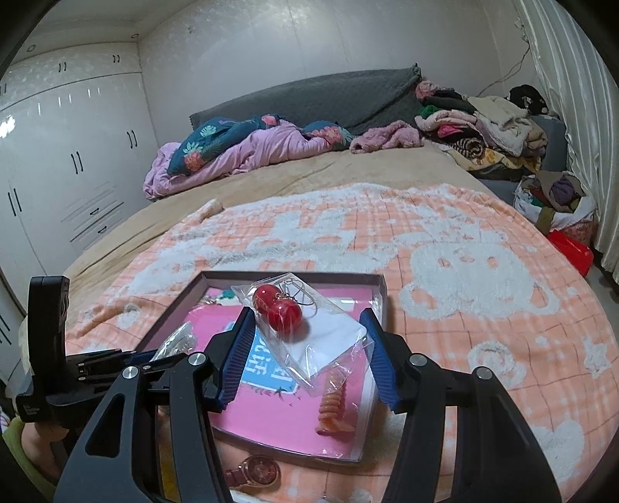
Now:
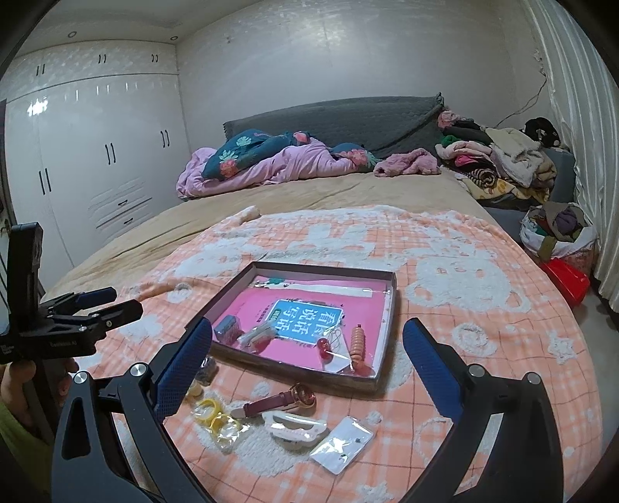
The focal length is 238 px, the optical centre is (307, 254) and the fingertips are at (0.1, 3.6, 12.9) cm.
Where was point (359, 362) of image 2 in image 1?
[337, 422]
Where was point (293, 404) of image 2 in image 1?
[246, 484]
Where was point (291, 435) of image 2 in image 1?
out of view
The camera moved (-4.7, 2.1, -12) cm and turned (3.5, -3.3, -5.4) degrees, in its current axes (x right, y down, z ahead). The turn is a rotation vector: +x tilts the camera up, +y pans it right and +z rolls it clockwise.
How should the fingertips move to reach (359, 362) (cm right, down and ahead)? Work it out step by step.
Same point in image 1: (337, 422)
Lens distortion: too large to triangulate
Depth ≈ 27.4 cm
Right of the camera ≈ 6.7 cm
Down from the camera ≈ 13.7 cm
Offset = (right, down, depth) - fingertips = (6.7, 13.7, 27.4) - (0.1, 3.6, 12.9) = (6.6, 10.1, 14.5) cm
Is that point where the fingertips would close? no
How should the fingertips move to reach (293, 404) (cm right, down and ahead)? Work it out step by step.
Same point in image 1: (246, 484)
Lens distortion: too large to triangulate
Depth ≈ 23.5 cm
Right of the camera ≈ -1.6 cm
Down from the camera ≈ 17.4 cm
Offset = (right, down, depth) - fingertips = (-1.6, 17.4, 23.5) - (0.1, 3.6, 12.9) = (-1.7, 13.8, 10.6) cm
Is that point where the fingertips would close? no
